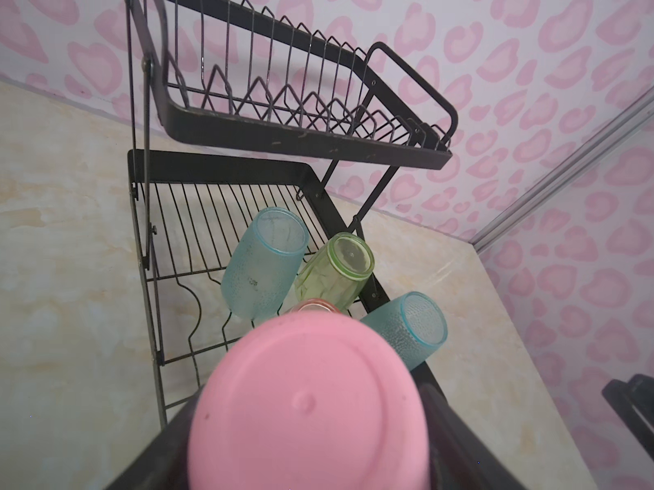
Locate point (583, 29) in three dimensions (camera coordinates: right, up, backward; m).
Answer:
(0.405, 0.320, -0.453)

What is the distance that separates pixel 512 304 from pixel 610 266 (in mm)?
195

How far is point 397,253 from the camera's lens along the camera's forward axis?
0.579 metres

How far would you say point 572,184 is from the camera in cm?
62.9

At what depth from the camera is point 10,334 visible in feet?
0.772

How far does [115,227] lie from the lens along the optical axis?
13.28 inches

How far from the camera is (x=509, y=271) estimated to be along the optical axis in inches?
28.16

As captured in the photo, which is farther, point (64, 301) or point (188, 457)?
point (64, 301)

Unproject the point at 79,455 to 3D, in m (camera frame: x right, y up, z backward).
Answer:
(-0.202, -0.161, -0.214)

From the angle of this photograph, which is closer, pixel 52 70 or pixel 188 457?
pixel 188 457

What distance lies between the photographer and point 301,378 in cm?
7.2

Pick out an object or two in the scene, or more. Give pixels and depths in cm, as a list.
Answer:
- opaque pink cup [304, 403]: 6.8 cm
- raised basket [292, 137]: 17.1 cm

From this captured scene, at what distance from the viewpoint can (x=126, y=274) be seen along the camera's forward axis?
0.312 meters

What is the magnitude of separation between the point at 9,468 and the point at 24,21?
0.529m

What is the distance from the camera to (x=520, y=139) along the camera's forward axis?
581 millimetres

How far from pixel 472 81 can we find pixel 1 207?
27.39 inches

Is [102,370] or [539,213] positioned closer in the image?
[102,370]

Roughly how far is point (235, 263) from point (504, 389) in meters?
0.495
